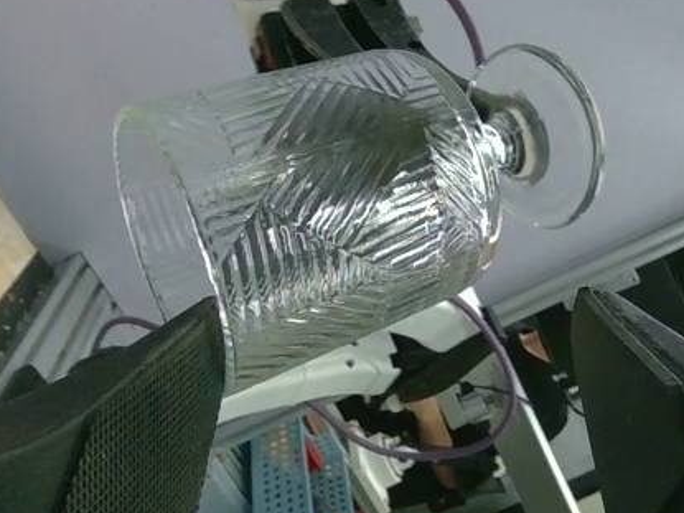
(1) What distance is the spot at pixel (37,251) from the camera at, in mm? Format: JSON
Solution: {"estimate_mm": 795}
(2) How much is the distance from the spot at pixel (127,462) to the spot at pixel (37,251), in mm? Format: JSON
Solution: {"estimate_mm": 758}
(3) I'd like the distance from the camera to the spot at pixel (439,355). [mm] Format: JSON
Solution: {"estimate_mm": 627}
(4) how about the spot at pixel (325,291), is it farther than 300 mm from the camera
Format: JSON
Solution: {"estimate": false}
(5) Report the depth value at the spot at pixel (172,37). [mm] Format: JSON
Solution: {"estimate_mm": 758}
(6) How far is it from the spot at pixel (325,291) over to the spot at pixel (439,355), in mm? Format: JSON
Solution: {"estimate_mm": 488}
(7) Give me the range from the camera to the spot at pixel (264,152). [mm] Format: JSON
Solution: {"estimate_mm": 144}
(8) For the spot at pixel (127,462) and the spot at pixel (566,309), which is farther from the camera? Format: JSON
Solution: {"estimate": "spot at pixel (566,309)"}
